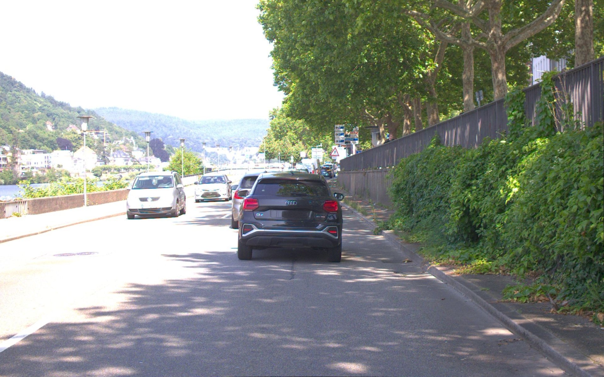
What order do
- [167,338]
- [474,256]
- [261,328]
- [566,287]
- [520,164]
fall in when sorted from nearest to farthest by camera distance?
1. [167,338]
2. [261,328]
3. [566,287]
4. [520,164]
5. [474,256]

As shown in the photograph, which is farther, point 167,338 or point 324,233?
point 324,233

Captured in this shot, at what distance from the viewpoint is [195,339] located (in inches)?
392

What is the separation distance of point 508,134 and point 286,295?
21.4 feet

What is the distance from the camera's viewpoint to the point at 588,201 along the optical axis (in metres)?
9.57

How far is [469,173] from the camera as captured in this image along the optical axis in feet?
55.9

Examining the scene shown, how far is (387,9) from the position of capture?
27.7 metres

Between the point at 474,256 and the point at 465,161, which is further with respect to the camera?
the point at 465,161

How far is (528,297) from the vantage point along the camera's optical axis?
1137cm

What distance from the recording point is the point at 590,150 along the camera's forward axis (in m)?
11.0

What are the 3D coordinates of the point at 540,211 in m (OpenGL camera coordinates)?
(2.67, -0.29, -11.97)

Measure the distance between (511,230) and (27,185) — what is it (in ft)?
120

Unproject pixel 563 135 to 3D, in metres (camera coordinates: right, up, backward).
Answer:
(3.46, 0.64, -14.17)

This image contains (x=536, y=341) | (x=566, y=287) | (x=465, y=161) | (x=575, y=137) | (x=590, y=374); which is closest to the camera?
(x=590, y=374)

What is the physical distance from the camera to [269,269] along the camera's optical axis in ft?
55.6

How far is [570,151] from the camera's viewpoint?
12.0m

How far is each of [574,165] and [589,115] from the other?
2.03 meters

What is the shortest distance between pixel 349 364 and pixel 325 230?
29.2ft

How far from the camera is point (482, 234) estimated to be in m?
17.1

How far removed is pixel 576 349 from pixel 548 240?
3326 millimetres

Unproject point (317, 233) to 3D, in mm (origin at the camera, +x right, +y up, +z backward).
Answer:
(288, -803, -17648)

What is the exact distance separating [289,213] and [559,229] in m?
6.85

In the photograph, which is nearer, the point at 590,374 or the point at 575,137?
the point at 590,374
